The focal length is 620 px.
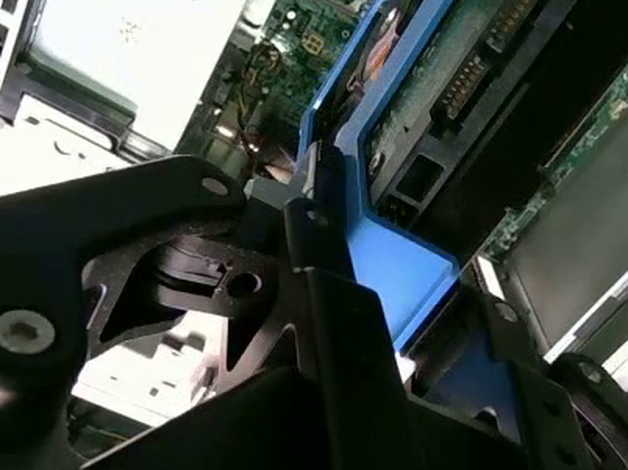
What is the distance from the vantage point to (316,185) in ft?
0.467

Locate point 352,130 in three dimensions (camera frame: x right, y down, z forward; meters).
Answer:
(0.010, -0.028, 0.168)

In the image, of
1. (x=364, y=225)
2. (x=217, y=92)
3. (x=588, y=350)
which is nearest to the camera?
(x=364, y=225)

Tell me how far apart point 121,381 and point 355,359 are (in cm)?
55.5

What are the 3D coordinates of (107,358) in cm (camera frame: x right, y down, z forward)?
(-18.6, 11.1, 56.1)

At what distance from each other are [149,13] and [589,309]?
0.877 ft

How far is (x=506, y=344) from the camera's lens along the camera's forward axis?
0.116m

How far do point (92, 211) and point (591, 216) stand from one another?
371 mm

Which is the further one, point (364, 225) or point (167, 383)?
point (167, 383)

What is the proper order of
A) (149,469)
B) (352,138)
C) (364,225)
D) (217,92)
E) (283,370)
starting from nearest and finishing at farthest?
(149,469), (283,370), (364,225), (352,138), (217,92)

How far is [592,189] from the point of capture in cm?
41.3

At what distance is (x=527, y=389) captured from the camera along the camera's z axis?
99 millimetres

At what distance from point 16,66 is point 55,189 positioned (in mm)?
222

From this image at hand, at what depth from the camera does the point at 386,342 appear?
0.295 feet

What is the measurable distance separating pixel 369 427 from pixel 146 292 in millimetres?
49

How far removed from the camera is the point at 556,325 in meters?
0.356

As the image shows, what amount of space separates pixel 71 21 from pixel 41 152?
6.2 cm

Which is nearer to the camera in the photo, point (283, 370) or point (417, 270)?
point (283, 370)

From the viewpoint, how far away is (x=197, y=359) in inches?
21.82

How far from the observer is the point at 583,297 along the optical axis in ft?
1.134

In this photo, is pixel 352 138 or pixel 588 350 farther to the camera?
pixel 588 350

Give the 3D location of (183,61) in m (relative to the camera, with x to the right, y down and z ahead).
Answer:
(-0.059, -0.079, 0.285)

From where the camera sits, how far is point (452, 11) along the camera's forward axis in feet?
0.472
